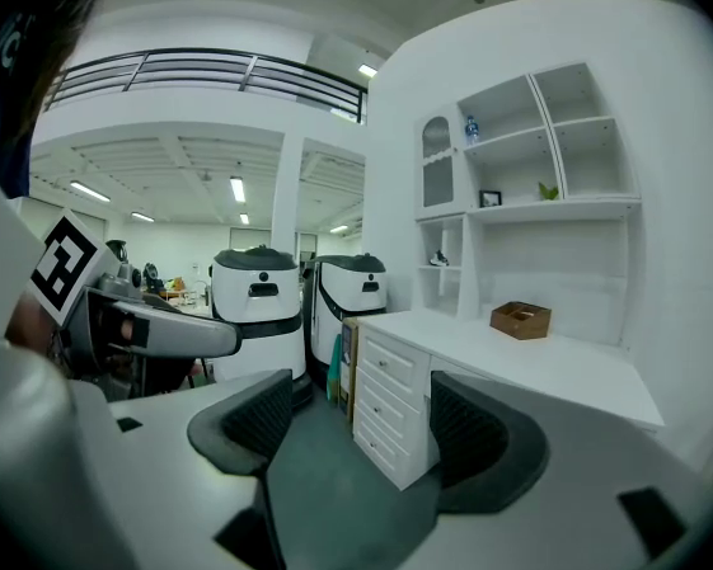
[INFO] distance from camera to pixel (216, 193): 332.8 cm
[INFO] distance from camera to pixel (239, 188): 270.8 cm
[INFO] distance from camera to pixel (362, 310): 139.6 cm
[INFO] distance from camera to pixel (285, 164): 164.9 cm
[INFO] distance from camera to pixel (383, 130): 171.6 cm
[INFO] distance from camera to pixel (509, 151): 63.6 cm
